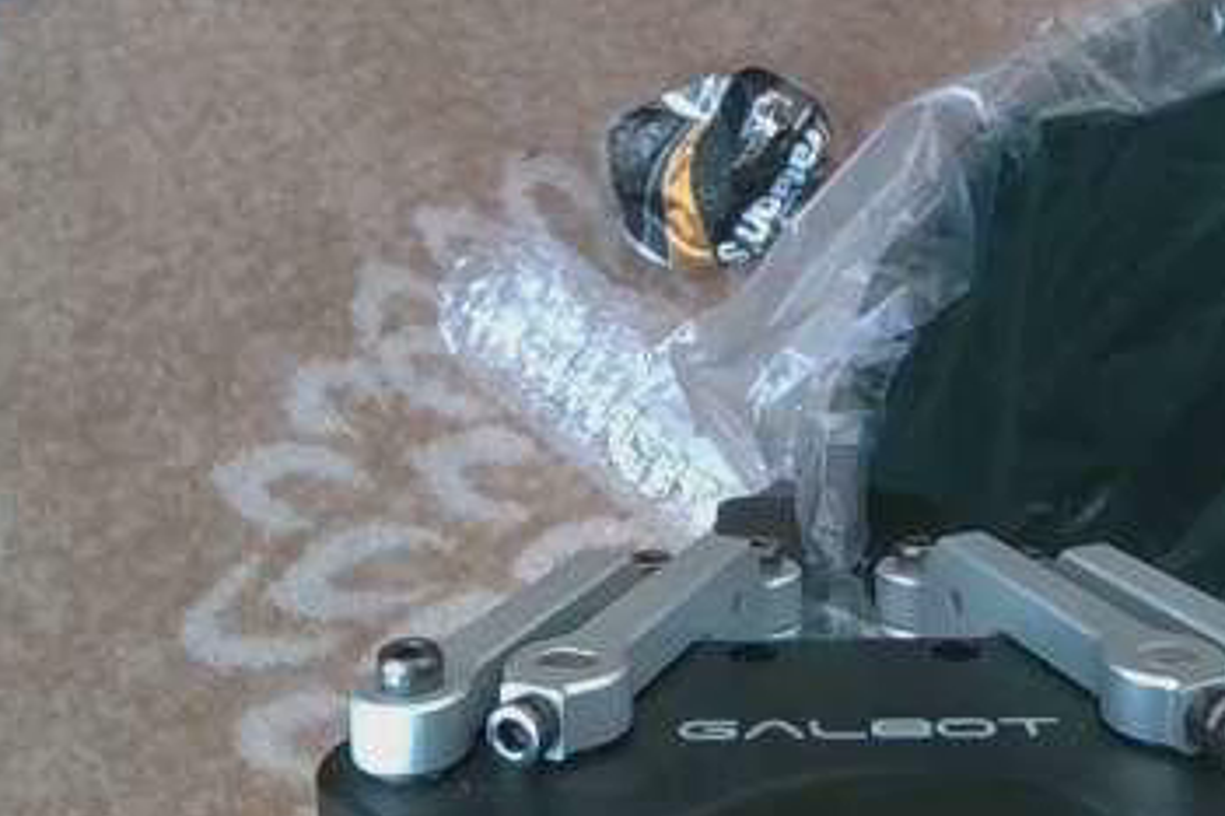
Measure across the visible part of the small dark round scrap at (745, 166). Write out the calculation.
True size ≈ 9.4 cm
Opposite edges: (609, 191), (826, 152)
Size in pixels = sqrt((826 - 609)^2 + (191 - 152)^2) = 220 px
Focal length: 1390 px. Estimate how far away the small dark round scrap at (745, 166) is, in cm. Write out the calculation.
Depth = focal length * true size / size in pixels = 1390 * 9.4 / 220 = 59.4 cm
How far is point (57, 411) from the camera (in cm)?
53.2
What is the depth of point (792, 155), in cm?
58.4
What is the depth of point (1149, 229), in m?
0.220
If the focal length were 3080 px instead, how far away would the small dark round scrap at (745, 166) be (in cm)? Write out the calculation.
Depth = focal length * true size / size in pixels = 3080 * 9.4 / 220 = 131.6 cm
